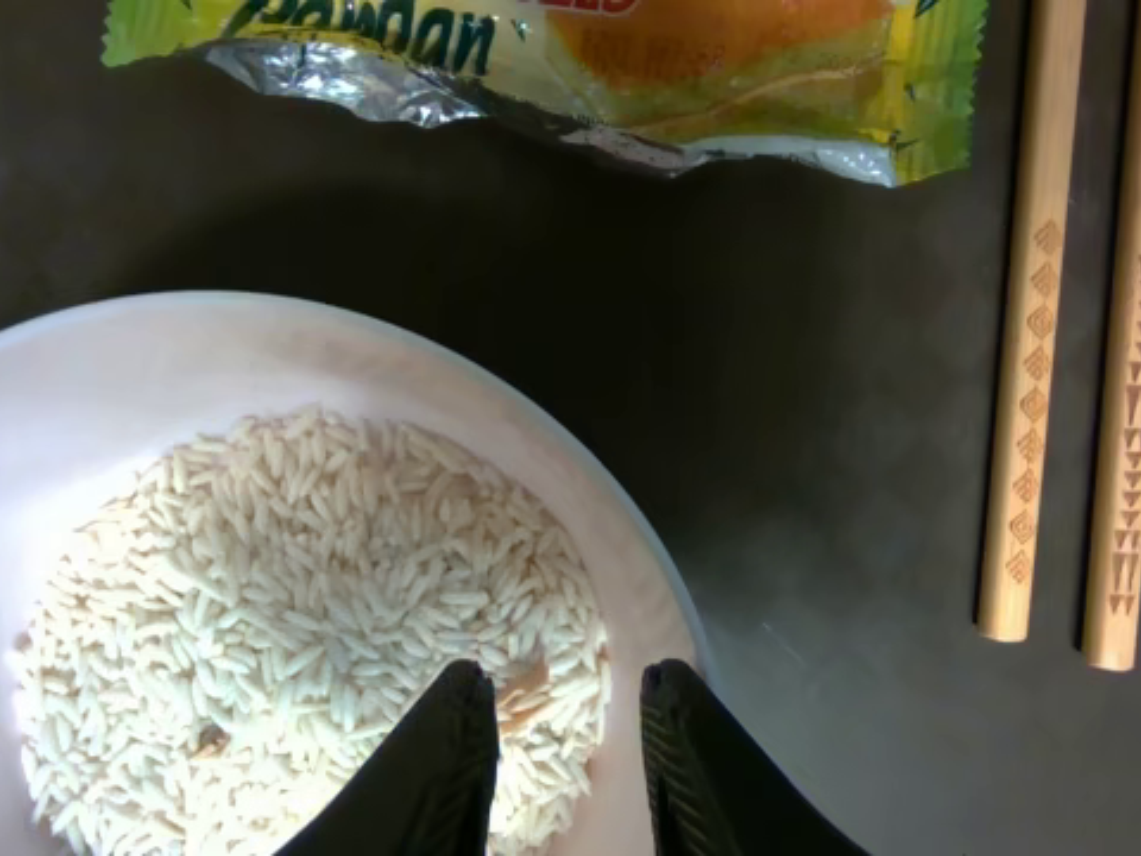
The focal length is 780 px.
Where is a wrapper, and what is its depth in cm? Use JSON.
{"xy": [678, 84], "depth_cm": 12.7}
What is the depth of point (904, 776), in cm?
14.2
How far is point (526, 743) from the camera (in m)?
0.127
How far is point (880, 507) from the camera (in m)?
0.139
